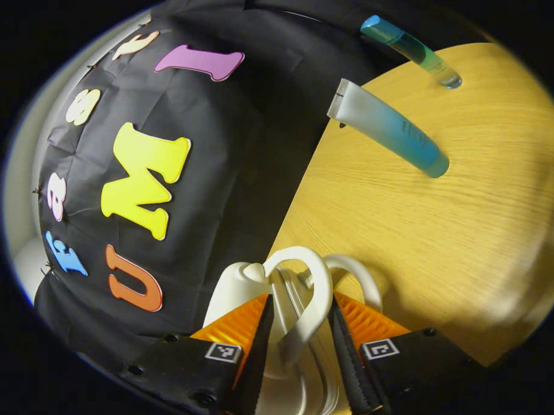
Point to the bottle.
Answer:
[408,49]

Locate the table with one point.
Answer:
(462, 234)

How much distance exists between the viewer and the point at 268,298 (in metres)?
0.125

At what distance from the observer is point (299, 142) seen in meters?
0.510

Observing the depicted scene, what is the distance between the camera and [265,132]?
19.27 inches

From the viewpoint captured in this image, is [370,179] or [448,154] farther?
[370,179]

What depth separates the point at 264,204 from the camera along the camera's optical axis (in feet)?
1.762

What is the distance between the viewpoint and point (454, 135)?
119 mm

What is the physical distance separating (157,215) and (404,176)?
0.585 meters

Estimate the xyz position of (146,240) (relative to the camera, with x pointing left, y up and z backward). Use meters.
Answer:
(0.423, -0.112, -0.510)

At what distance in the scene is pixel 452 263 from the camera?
9.8 cm

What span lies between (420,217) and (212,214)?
1.607 ft

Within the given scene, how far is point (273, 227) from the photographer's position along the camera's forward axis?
550 millimetres

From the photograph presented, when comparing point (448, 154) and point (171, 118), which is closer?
point (448, 154)

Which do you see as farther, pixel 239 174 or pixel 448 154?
pixel 239 174

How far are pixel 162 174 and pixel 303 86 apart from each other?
49.4 cm

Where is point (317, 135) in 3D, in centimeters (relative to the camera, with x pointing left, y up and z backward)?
(-11.1, 23.4, -50.6)

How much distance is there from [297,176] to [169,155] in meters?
0.362

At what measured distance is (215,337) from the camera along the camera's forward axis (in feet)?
0.242

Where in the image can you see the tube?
[388,127]
